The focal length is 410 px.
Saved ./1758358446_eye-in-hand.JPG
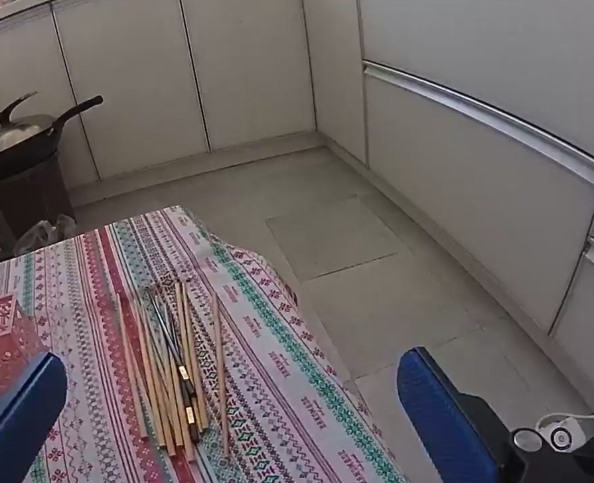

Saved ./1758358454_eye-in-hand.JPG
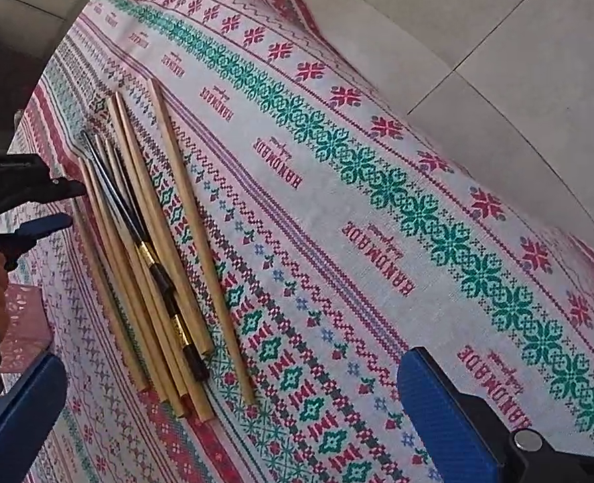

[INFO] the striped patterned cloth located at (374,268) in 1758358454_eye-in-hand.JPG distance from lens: 166 mm.
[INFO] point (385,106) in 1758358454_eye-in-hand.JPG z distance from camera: 196 mm.
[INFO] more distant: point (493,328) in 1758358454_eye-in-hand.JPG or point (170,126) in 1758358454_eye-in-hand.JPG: Point (170,126) in 1758358454_eye-in-hand.JPG.
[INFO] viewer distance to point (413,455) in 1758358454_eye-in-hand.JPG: 143 mm.
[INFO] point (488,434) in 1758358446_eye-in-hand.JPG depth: 75 mm.
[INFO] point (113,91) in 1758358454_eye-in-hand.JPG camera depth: 313 mm.
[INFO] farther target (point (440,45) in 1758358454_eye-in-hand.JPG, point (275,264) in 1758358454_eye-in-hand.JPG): Point (440,45) in 1758358454_eye-in-hand.JPG.
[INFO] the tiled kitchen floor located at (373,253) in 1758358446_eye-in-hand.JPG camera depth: 1001 mm.
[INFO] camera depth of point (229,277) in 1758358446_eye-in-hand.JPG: 558 mm.
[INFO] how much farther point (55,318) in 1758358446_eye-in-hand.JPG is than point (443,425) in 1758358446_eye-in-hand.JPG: 408 mm.
